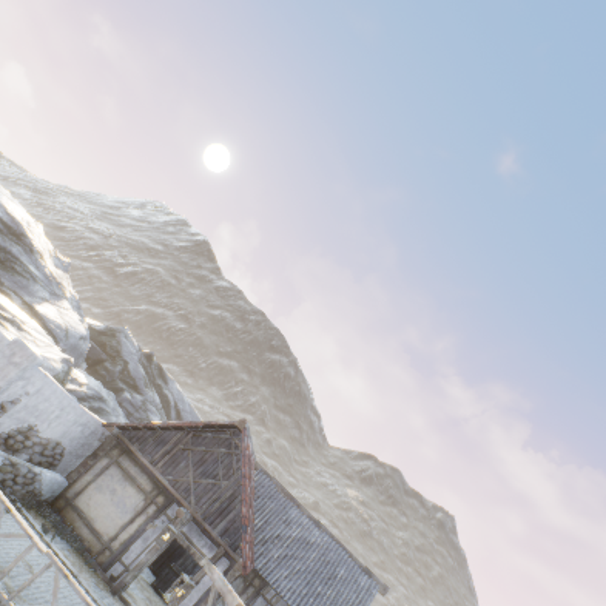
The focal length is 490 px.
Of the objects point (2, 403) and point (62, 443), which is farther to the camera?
point (62, 443)

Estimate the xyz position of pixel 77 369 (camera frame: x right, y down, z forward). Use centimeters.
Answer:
(-1277, 391, 2727)

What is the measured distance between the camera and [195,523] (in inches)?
562

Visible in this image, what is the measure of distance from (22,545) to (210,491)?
520 centimetres

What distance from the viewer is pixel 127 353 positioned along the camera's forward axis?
3353cm

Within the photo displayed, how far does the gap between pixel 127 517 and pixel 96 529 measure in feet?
3.11

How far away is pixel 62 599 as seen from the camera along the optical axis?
10.4 meters

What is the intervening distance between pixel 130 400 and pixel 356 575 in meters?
18.1

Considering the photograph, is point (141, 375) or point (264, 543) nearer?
point (264, 543)

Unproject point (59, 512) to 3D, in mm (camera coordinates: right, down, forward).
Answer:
(-7404, 6424, 14195)

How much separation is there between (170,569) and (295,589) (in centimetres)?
475

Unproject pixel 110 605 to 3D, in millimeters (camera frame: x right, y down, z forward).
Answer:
(-5163, 8128, 12320)

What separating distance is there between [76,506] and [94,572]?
205 cm

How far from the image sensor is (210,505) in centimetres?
1432

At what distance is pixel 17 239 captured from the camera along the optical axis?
25.7 meters

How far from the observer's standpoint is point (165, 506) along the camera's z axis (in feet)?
47.4

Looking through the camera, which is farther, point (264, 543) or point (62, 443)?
point (264, 543)

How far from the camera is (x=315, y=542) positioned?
20.0 metres

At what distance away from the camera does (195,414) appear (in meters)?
37.3

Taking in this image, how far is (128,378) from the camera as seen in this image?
1275 inches

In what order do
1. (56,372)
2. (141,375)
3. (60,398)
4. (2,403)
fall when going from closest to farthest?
(2,403) → (60,398) → (56,372) → (141,375)

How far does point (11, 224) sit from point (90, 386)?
30.3 feet

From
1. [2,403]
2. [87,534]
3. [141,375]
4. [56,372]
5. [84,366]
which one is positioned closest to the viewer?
[2,403]
